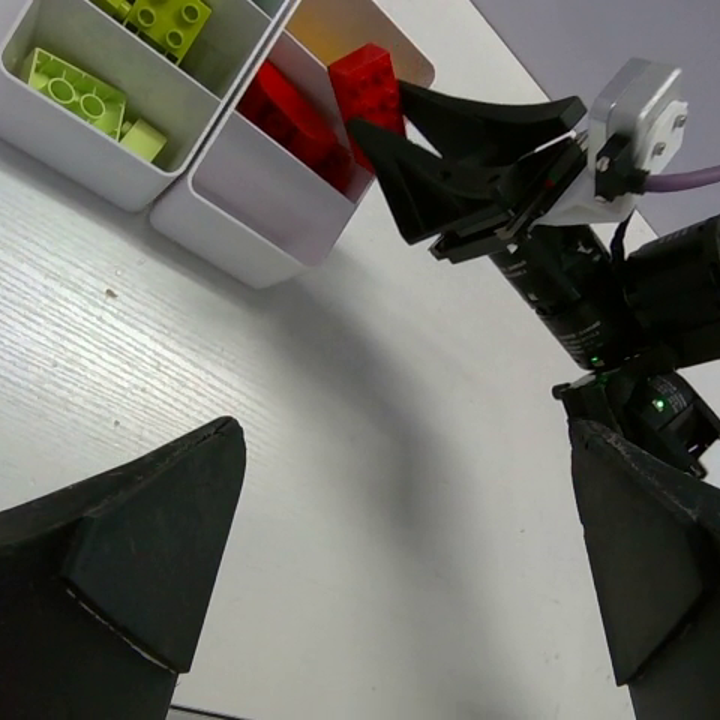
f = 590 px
Tapping the green brick at [99, 104] on its right edge sends it which way, toward the centre or away from the centre of the image?

away from the centre

Which direction, right or left, do you sweep the green brick at [99, 104] to get it closer to the gripper, as the camera sees it?

right

